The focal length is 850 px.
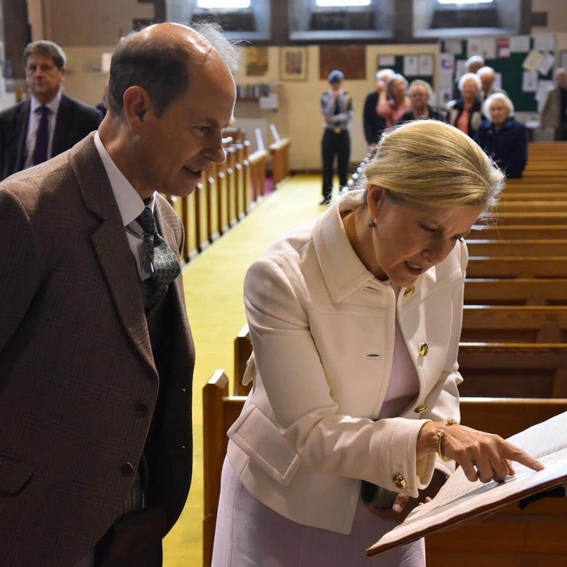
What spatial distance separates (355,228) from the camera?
1.59 meters

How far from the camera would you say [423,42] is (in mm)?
15375

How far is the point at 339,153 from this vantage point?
1119 centimetres

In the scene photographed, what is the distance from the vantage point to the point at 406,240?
1.47 metres

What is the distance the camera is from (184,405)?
1512 mm

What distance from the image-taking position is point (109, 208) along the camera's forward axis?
4.35 feet

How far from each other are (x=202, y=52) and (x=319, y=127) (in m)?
14.7

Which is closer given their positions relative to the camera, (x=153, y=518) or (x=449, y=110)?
(x=153, y=518)

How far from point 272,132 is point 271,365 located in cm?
1427

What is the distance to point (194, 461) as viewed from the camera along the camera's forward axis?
3.67 metres

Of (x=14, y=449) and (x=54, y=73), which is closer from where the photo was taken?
(x=14, y=449)

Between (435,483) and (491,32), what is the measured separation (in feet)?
49.1

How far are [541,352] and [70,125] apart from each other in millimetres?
2770

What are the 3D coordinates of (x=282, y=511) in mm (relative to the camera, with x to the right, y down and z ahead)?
(-1, 415, 1546)

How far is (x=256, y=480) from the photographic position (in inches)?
62.3

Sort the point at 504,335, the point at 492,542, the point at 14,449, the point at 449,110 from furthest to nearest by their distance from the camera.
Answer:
the point at 449,110
the point at 504,335
the point at 492,542
the point at 14,449

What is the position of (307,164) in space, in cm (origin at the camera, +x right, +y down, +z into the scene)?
(46, -224, 1602)

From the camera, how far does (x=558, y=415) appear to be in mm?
1458

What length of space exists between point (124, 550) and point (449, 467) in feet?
2.02

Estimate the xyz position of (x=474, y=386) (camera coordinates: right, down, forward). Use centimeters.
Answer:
(64, 35, 286)

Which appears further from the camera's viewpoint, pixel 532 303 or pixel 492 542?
pixel 532 303

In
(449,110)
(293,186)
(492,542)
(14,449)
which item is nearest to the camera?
(14,449)

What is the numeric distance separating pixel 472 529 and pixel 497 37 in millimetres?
14144
